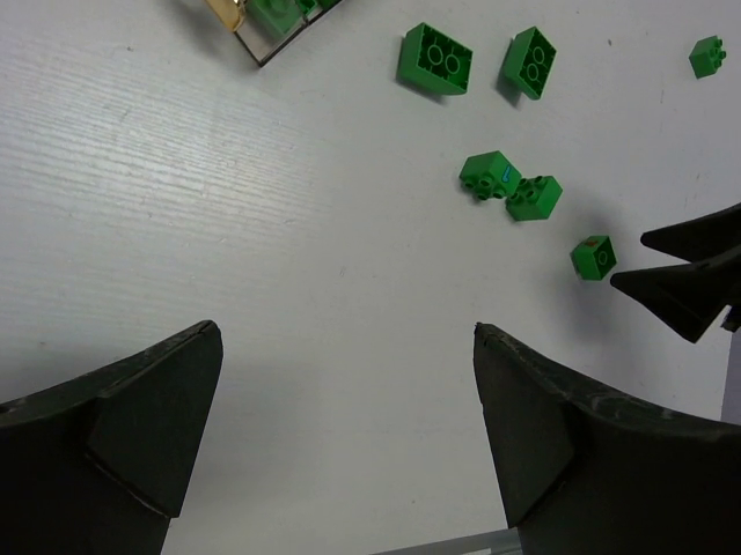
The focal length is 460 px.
How far laterally do the gripper fingers have to travel to be aligned with the lime green lego at (593, 259), in inches? Answer in a sentence.
The arm's lateral step to align the jaws with the lime green lego at (593, 259) is 8.6 inches right.
Along the gripper's pointing direction, how far is the fingertip plane from the lime green brick at (534, 201), in inches? Answer in a sentence.
Moving straight along its axis, the tool tip reaches the level of the lime green brick at (534, 201) after 7.8 inches.
Distance from the jaw tips to the lime green lego at (593, 259) along the approach axis, in inches? Answer in a sentence.
Depth-wise, along the approach, the lime green lego at (593, 259) lies in front of the fingers by 8.0 inches.
For the lime green brick at (534, 201), what's the left/right correction for the gripper, in inches? Answer in a sentence.
For the fingers to line up with the lime green brick at (534, 201), the hand should shift 5.6 inches right.
